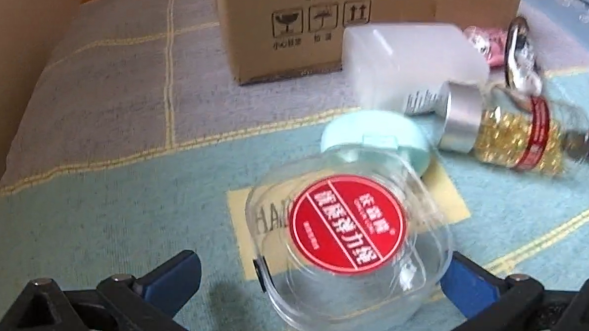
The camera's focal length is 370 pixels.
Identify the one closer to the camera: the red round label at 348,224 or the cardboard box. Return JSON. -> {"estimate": "red round label"}
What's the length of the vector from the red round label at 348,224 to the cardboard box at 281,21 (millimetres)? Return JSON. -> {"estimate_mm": 144}
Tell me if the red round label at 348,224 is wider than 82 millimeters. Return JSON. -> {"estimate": false}
